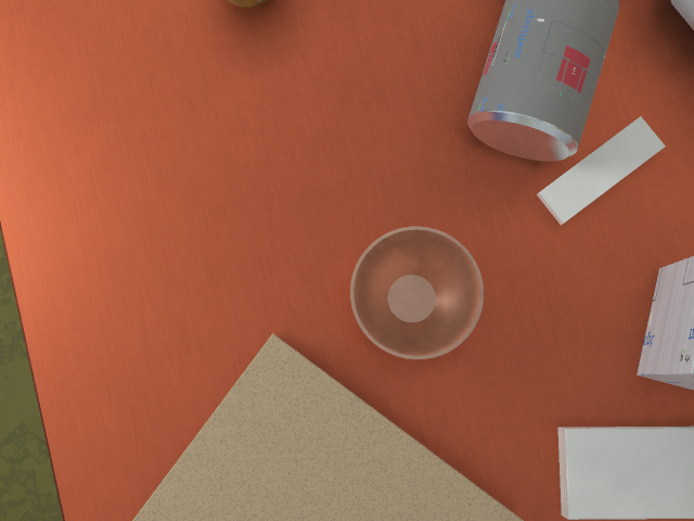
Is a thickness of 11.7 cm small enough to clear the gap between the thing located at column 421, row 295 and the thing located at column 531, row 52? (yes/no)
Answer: No
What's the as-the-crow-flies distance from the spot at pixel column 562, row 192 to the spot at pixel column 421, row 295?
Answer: Roughly 12.1 cm
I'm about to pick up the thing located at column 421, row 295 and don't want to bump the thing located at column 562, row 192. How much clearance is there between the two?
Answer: Roughly 7.8 cm
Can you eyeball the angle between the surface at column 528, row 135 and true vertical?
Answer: Roughly 0 degrees
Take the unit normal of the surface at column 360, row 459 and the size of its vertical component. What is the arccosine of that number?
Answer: Roughly 0 degrees
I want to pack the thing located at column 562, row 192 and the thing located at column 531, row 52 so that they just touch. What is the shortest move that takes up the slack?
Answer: Roughly 1.4 cm
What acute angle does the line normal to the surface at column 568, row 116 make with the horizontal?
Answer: Roughly 55 degrees
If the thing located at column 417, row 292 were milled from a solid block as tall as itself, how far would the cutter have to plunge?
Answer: Roughly 4.2 cm
